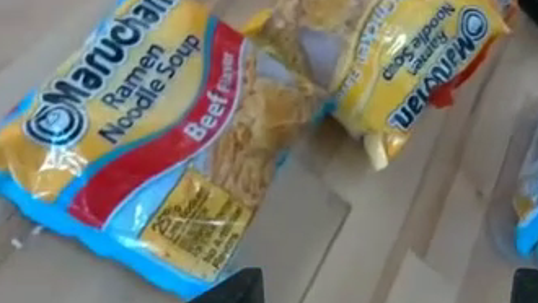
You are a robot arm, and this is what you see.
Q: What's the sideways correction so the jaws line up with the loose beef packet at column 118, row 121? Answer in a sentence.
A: The lateral offset of the loose beef packet at column 118, row 121 from the gripper fingertips is 10.3 cm left.
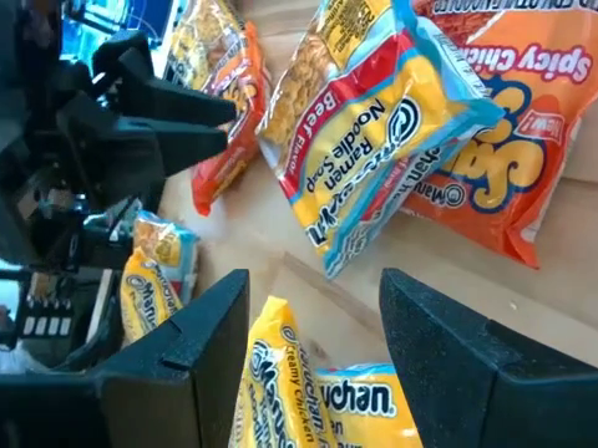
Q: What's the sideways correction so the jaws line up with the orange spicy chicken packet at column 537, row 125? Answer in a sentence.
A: The lateral offset of the orange spicy chicken packet at column 537, row 125 from the gripper fingertips is 8.7 cm right.
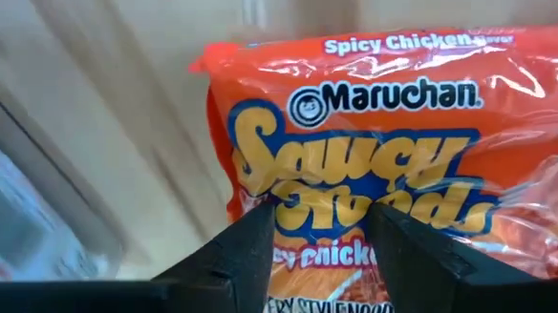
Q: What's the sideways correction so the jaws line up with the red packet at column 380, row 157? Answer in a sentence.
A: The lateral offset of the red packet at column 380, row 157 from the gripper fingertips is 1.4 cm right.
